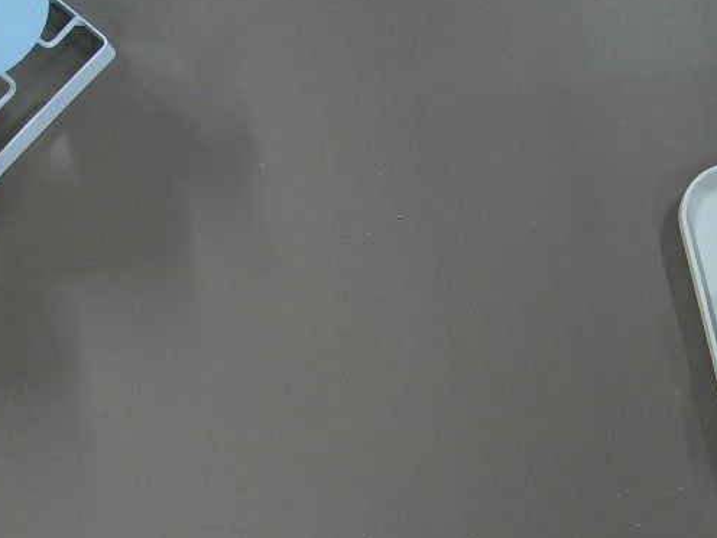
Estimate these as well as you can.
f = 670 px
lens-to-surface at (367, 284) distance (millimeters): 405
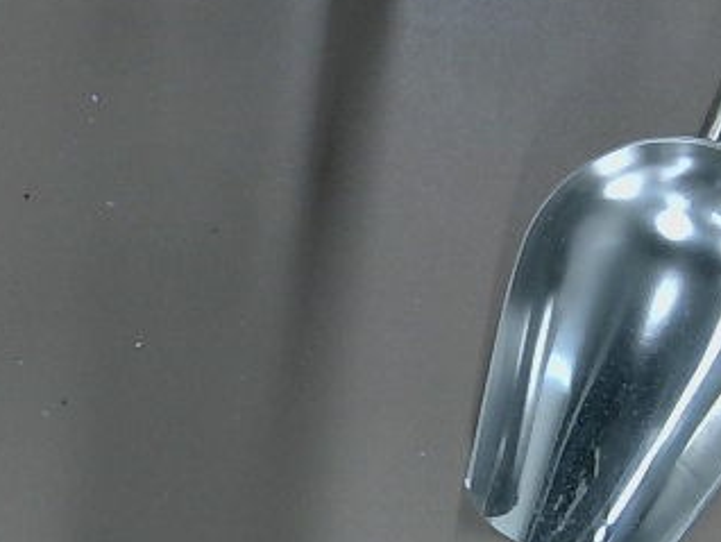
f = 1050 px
lens-to-surface at (488, 78) distance (millimeters): 387
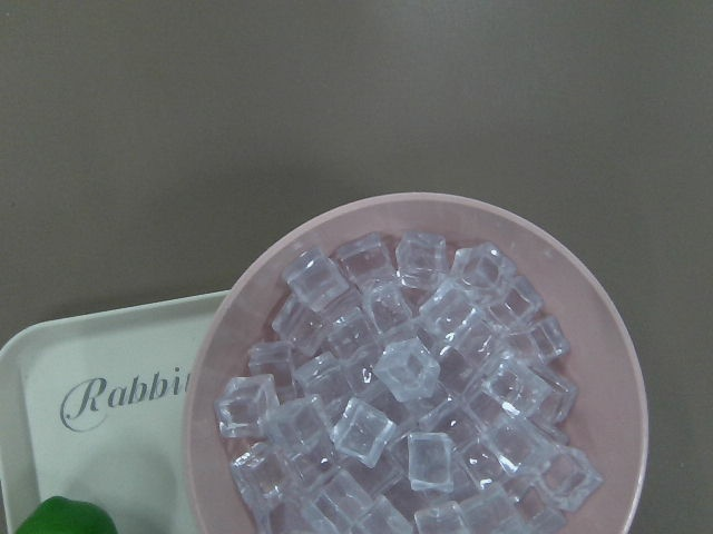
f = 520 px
lens-to-surface at (585, 22) distance (millimeters): 354
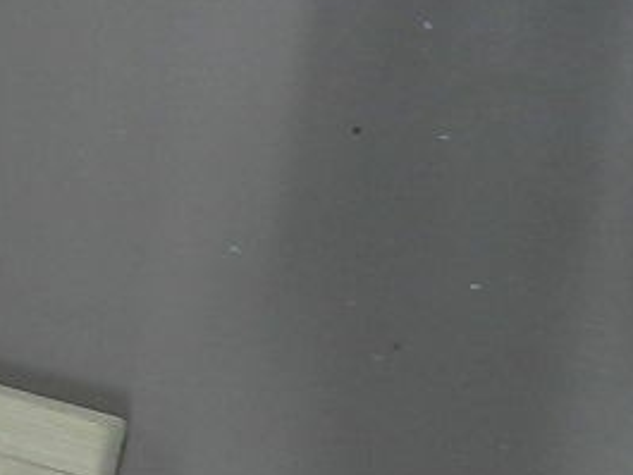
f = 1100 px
lens-to-surface at (13, 87) distance (millimeters): 419
